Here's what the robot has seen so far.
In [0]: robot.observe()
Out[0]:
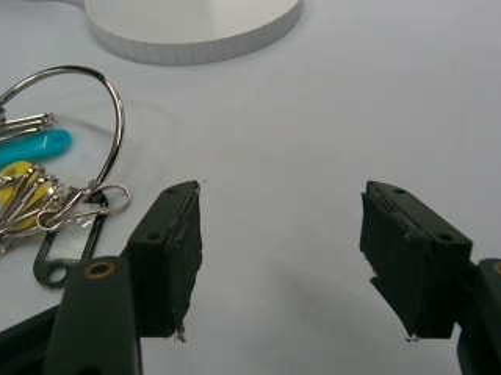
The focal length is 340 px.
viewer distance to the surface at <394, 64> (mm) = 217
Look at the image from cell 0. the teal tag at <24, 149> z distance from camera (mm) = 176
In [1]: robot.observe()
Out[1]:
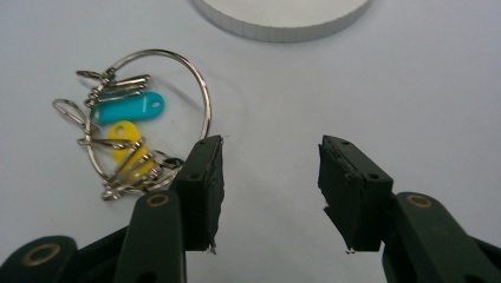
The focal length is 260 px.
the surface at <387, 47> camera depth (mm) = 194
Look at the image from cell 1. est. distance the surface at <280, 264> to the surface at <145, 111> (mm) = 127
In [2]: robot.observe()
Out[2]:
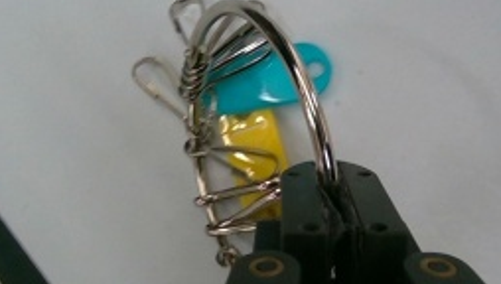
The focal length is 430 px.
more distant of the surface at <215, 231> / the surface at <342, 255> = surface at <215, 231>
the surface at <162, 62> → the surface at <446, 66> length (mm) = 105
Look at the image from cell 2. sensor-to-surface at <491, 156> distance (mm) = 139
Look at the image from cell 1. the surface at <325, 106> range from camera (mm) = 177
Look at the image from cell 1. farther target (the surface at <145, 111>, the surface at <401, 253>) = surface at <145, 111>
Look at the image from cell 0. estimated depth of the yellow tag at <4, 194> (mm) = 161
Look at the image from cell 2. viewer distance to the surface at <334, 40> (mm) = 154
